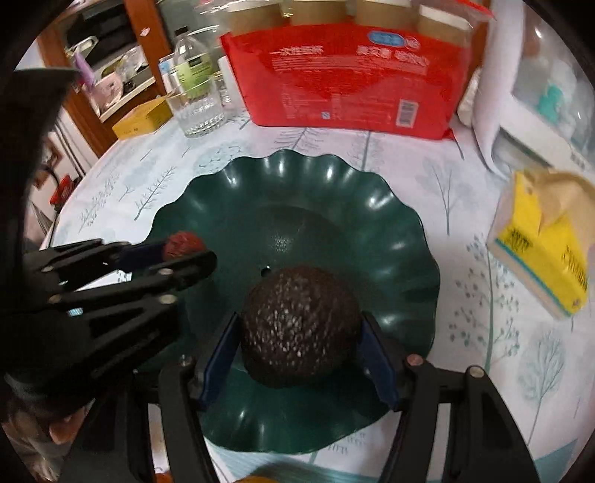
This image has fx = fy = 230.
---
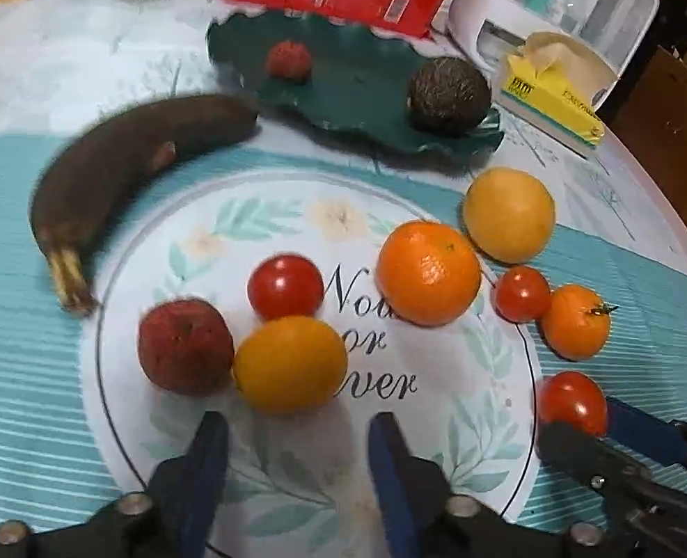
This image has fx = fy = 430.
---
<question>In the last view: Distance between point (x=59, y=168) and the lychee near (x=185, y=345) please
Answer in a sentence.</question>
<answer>Measured point to point, point (x=59, y=168) and the lychee near (x=185, y=345) are 9.4cm apart.</answer>
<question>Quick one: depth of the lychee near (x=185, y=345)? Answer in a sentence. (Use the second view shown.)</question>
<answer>Seen from the camera, the lychee near (x=185, y=345) lies at a depth of 11.8cm.</answer>
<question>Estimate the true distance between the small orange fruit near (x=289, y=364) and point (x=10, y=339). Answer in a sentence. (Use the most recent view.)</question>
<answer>The direct distance between the small orange fruit near (x=289, y=364) and point (x=10, y=339) works out to 10.3cm.</answer>
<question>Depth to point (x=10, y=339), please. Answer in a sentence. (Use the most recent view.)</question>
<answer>Along the camera's viewing axis, point (x=10, y=339) is 11.8cm out.</answer>
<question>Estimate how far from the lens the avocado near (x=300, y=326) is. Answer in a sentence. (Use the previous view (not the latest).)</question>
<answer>The avocado near (x=300, y=326) is at a depth of 9.3cm.</answer>
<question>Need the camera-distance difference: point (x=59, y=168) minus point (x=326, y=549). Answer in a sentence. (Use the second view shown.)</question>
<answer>Subtracting the depth of point (x=326, y=549) from that of point (x=59, y=168) gives 2.3cm.</answer>
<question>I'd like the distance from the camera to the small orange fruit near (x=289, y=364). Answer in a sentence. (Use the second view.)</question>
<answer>The camera sees the small orange fruit near (x=289, y=364) at a depth of 12.4cm.</answer>
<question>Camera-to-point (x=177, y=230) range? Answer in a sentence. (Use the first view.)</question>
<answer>Point (x=177, y=230) appears at a camera distance of 18.8cm.</answer>
